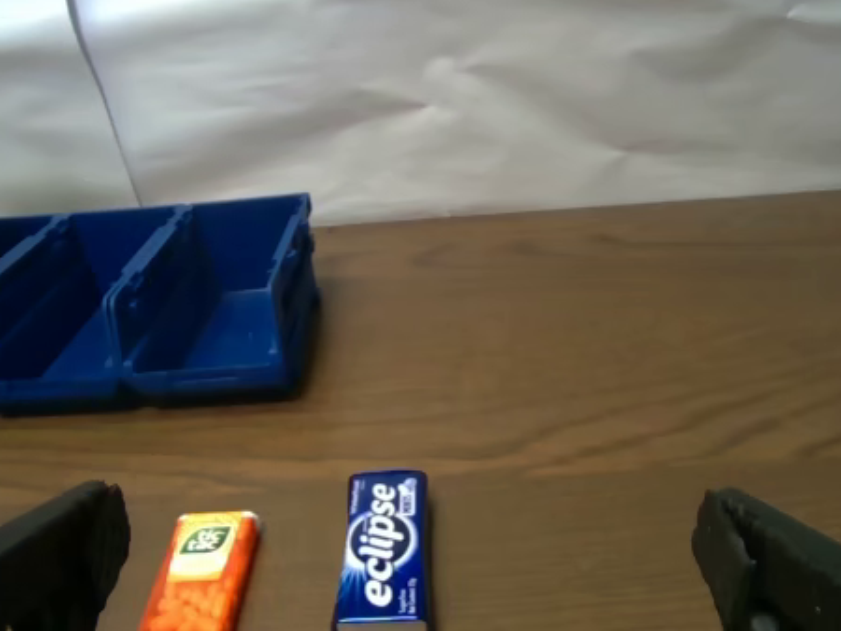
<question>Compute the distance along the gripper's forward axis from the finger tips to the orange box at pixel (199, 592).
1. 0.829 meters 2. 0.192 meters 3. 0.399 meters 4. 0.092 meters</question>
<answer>4</answer>
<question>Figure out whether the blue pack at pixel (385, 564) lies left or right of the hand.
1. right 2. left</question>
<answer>2</answer>
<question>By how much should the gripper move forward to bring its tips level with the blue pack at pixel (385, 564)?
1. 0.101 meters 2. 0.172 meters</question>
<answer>1</answer>
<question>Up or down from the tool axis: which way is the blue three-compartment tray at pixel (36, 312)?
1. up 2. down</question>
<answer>2</answer>
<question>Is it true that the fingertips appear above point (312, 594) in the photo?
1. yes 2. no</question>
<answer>1</answer>
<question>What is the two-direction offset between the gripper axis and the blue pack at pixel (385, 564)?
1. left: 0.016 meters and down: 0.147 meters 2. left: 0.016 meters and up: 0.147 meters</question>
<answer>1</answer>
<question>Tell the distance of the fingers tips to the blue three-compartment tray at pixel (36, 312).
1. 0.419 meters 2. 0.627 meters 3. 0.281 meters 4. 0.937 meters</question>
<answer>1</answer>
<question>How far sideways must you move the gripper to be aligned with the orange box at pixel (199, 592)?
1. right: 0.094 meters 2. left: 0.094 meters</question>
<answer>2</answer>
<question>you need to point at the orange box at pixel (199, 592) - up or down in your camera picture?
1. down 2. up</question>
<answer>1</answer>
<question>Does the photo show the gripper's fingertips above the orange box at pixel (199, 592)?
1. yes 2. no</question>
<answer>1</answer>
